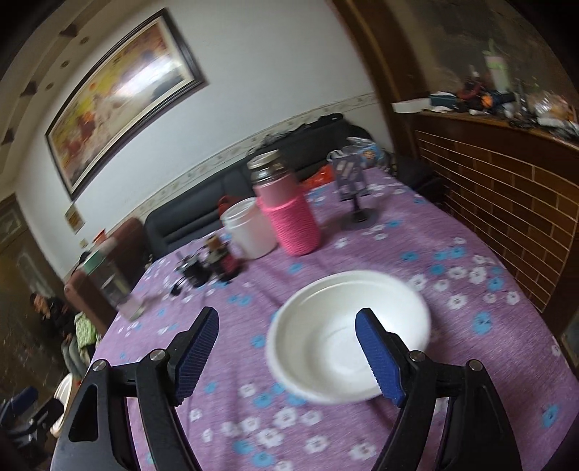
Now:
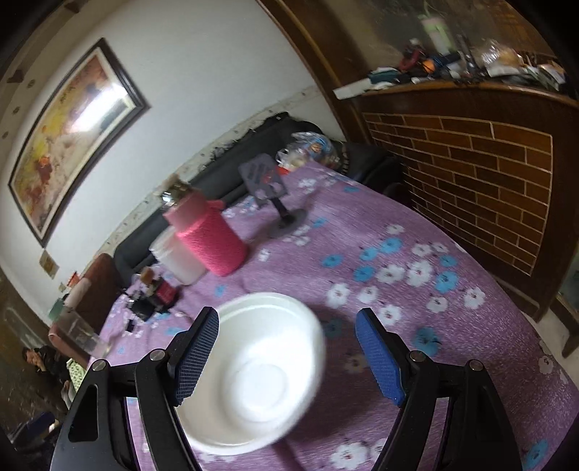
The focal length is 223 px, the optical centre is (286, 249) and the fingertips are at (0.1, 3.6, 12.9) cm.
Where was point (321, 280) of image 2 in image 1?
[401, 269]
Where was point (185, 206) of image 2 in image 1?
[280, 183]
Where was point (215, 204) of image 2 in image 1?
[302, 188]
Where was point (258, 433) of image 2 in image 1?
[347, 390]
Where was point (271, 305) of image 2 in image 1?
[373, 281]
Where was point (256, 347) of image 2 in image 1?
[346, 318]
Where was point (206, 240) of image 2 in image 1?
[292, 218]
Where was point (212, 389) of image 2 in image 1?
[304, 347]
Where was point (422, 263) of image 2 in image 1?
[479, 268]
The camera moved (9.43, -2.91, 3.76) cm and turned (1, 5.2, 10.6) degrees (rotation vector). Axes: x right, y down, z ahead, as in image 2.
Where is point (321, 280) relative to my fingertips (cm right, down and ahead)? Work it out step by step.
Same point in image 1: (401, 269)
Lens distortion: too large to triangulate
Depth ≈ 24.7 cm
Right of the camera = (x - centre x) · depth / focal length = (321 - 286) · 24.7 / 223 = 3.9 cm
Down from the camera = (y - centre y) · depth / focal length = (280 - 249) · 24.7 / 223 = 3.4 cm
Offset = (right, down, depth) - fingertips = (3.9, 3.4, 24.7) - (0.1, 3.6, 12.9) = (3.8, -0.2, 11.8) cm
Between the fingers? no
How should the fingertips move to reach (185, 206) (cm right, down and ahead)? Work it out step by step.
Same point in image 1: (280, 183)
Lens distortion: too large to triangulate
Depth ≈ 30.1 cm
Right of the camera ≈ -15.0 cm
Down from the camera ≈ -6.4 cm
Offset = (right, down, depth) - fingertips = (-15.0, -6.4, 30.1) - (0.1, 3.6, 12.9) = (-15.1, -10.0, 17.2) cm
Between the fingers? no
